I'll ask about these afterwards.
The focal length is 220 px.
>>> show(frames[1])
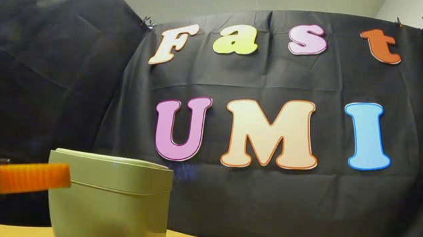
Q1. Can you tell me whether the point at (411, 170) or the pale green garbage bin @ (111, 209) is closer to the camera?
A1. The pale green garbage bin @ (111, 209).

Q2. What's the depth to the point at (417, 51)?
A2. 678 mm.

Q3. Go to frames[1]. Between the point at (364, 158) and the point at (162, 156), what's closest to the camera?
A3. The point at (364, 158).

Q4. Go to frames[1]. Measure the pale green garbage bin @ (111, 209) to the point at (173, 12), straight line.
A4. 2174 mm.

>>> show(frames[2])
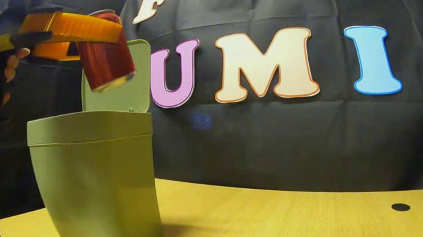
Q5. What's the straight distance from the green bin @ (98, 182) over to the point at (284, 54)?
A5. 687 mm.

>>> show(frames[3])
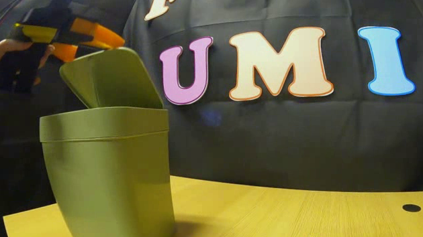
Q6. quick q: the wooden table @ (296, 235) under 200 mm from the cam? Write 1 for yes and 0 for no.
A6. 0

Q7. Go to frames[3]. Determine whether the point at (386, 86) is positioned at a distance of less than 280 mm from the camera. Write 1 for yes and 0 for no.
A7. 0

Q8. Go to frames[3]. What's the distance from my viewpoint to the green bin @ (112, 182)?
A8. 252 mm.

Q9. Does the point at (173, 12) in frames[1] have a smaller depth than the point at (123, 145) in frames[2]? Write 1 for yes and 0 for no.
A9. 0

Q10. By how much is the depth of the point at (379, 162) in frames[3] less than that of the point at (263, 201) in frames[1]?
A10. 192 mm.

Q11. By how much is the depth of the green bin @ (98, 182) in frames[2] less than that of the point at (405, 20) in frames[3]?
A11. 195 mm.

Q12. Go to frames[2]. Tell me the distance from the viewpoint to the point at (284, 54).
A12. 685 mm.

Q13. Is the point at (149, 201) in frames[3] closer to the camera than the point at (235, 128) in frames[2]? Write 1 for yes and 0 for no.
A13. 1

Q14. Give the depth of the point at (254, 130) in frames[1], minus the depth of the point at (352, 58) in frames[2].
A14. 251 mm.

